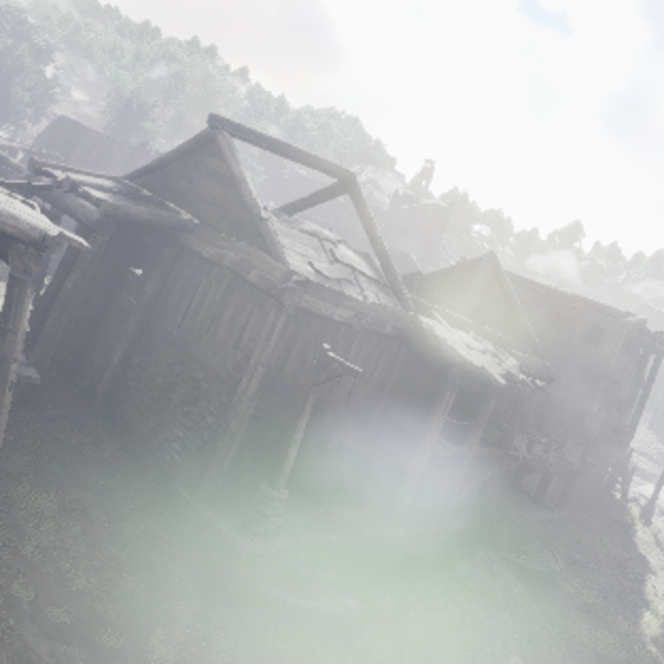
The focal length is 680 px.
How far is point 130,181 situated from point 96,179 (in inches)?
36.9

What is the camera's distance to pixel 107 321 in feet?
69.9

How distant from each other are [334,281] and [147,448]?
6605 mm

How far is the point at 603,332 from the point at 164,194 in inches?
778

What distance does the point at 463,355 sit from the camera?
19085mm

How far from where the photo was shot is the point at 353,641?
15.8 metres

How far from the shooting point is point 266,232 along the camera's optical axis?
17.8 metres

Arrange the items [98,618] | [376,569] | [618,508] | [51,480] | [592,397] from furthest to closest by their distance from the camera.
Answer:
[618,508] > [592,397] > [376,569] > [51,480] > [98,618]

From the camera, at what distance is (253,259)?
703 inches

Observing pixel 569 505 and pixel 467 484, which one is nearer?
pixel 467 484

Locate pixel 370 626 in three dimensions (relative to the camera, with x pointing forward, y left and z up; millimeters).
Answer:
(16615, -1008, -7448)

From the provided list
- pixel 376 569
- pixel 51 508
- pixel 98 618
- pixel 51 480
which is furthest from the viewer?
pixel 376 569

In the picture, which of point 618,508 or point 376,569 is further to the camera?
point 618,508

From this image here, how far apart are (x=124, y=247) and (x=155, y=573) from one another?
999 cm

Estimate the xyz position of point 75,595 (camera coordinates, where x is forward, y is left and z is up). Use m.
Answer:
(13.34, 4.68, -4.98)

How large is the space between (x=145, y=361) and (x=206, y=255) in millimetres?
3450

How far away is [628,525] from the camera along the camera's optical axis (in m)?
33.3

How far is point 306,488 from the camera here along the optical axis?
780 inches

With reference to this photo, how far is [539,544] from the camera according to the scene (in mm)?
24625

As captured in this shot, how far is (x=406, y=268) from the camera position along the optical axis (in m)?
58.3

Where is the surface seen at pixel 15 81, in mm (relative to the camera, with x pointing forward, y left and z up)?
(62769, 25051, 20117)

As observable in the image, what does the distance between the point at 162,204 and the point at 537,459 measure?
15.3m

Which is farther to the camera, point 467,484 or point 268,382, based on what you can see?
point 467,484
